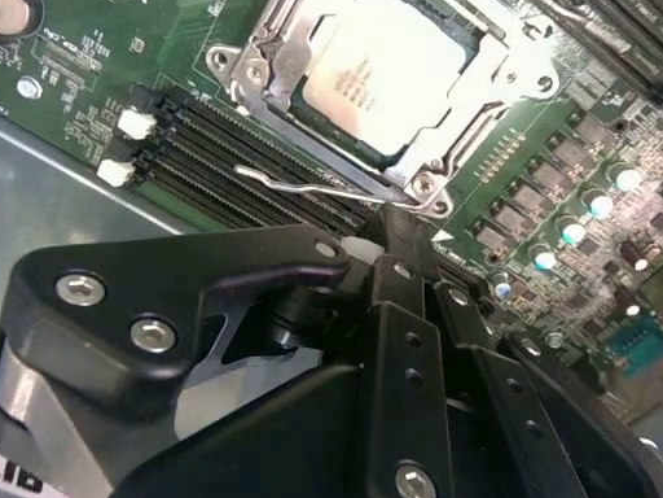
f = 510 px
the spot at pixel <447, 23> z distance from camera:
16.0 centimeters
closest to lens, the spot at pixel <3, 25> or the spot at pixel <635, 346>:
the spot at pixel <3, 25>
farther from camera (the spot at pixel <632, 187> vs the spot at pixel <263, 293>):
the spot at pixel <632, 187>
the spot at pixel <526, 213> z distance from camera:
19.4 centimeters
